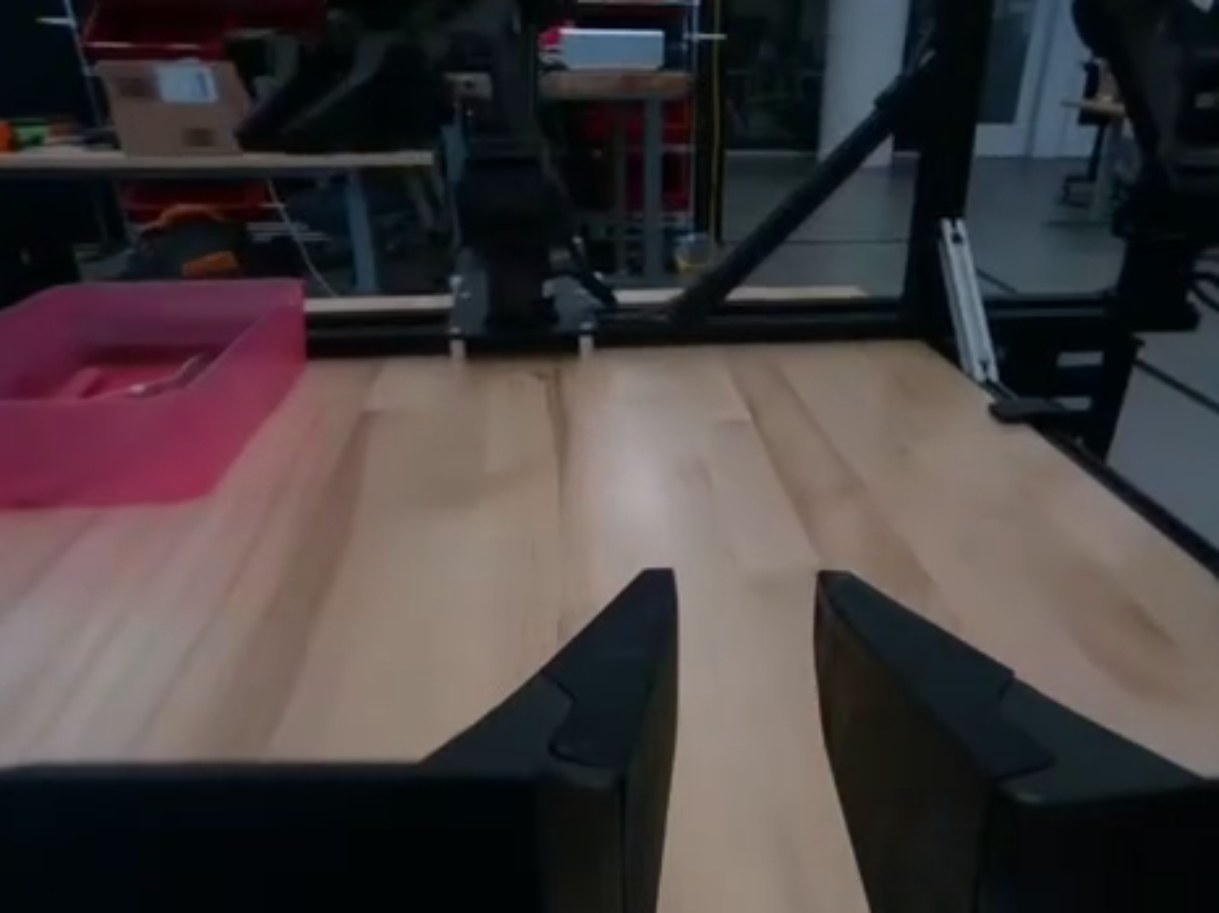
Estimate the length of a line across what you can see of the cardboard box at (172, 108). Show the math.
True size: about 24.6 cm
Endpoints: (172, 61), (172, 155)
Size in pixels = 155 - 61 = 94 px
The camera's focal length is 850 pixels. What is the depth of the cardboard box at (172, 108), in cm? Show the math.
Depth = focal length * true size / size in pixels = 850 * 24.6 / 94 = 222.4 cm
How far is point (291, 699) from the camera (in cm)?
34.3
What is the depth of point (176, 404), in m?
0.464
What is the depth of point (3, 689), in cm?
34.5
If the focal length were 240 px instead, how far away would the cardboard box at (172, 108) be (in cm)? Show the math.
Depth = focal length * true size / size in pixels = 240 * 24.6 / 94 = 62.8 cm
